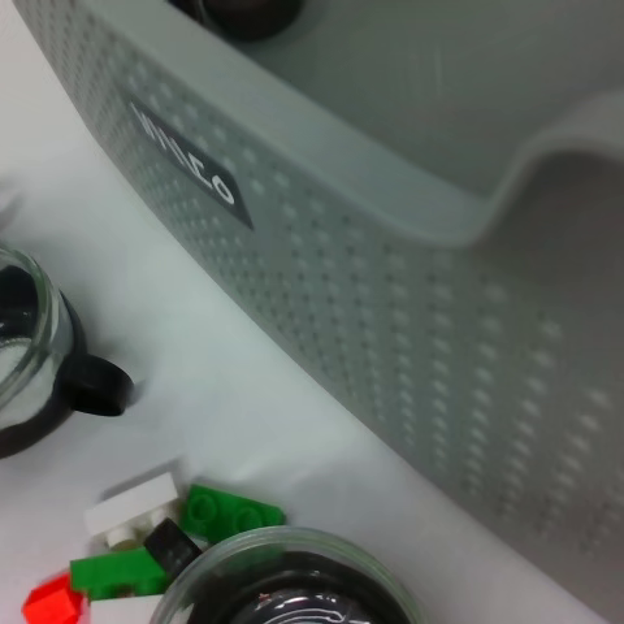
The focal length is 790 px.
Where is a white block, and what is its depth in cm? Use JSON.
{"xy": [134, 512], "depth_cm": 25.6}
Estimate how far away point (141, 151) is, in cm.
24.1
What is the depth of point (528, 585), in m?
0.228
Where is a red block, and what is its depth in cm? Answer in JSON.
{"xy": [53, 603], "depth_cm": 24.9}
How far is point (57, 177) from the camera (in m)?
0.356
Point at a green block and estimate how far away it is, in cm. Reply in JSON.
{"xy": [117, 575], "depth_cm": 24.8}
